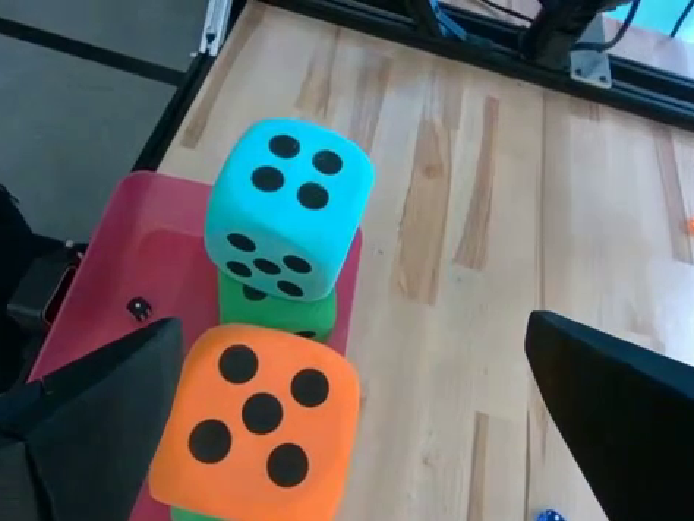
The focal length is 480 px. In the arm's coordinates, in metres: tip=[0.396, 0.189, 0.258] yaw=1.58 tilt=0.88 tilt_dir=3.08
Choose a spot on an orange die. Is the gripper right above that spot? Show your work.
Orange die: at (258, 425)
Spot straight below the gripper: (323, 428)
Offset right in the picture ≈ -0.027 m
Offset up in the picture ≈ 0.000 m
Picture right, in the arm's axes = (cos(yaw), sin(yaw)) = (cos(1.58), sin(1.58)) = (-0.009, 1.000)
Picture up, in the arm's axes = (-sin(yaw), cos(yaw)) = (-1.000, -0.009)
Move = offset right * picture right + offset up * picture up = -0.027 * (-0.009, 1.000) + 0.000 * (-1.000, -0.009) = (0.000, -0.027) m
Target = tip + move = (0.396, 0.189) + (0.000, -0.027) = (0.396, 0.162) m
Distance to move = sqrt(0.000^2 + (-0.027)^2) = 0.027 m
Lined up (within 0.02 m)? 0.027 >= 0.02, so no
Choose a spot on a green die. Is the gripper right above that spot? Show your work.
Green die: at (280, 310)
Spot straight below the gripper: (323, 428)
Offset right in the picture ≈ -0.021 m
Offset up in the picture ≈ 0.086 m
Picture right, in the arm's axes = (cos(yaw), sin(yaw)) = (cos(1.58), sin(1.58)) = (-0.009, 1.000)
Picture up, in the arm's axes = (-sin(yaw), cos(yaw)) = (-1.000, -0.009)
Move = offset right * picture right + offset up * picture up = -0.021 * (-0.009, 1.000) + 0.086 * (-1.000, -0.009) = (-0.086, -0.022) m
Target = tip + move = (0.396, 0.189) + (-0.086, -0.022) = (0.310, 0.167) m
Distance to move = sqrt((-0.086)^2 + (-0.022)^2) = 0.089 m
Lined up (within 0.02 m)? 0.089 >= 0.02, so no
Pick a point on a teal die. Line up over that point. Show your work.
Teal die: at (287, 198)
Spot straight below the gripper: (323, 428)
Offset right in the picture ≈ -0.020 m
Offset up in the picture ≈ 0.114 m
Picture right, in the arm's axes = (cos(yaw), sin(yaw)) = (cos(1.58), sin(1.58)) = (-0.009, 1.000)
Picture up, in the arm's axes = (-sin(yaw), cos(yaw)) = (-1.000, -0.009)
Move = offset right * picture right + offset up * picture up = -0.020 * (-0.009, 1.000) + 0.114 * (-1.000, -0.009) = (-0.114, -0.021) m
Target = tip + move = (0.396, 0.189) + (-0.114, -0.021) = (0.282, 0.168) m
Distance to move = sqrt((-0.114)^2 + (-0.021)^2) = 0.116 m
Lined up before moving (within 0.02 m)? 0.116 >= 0.02, so no
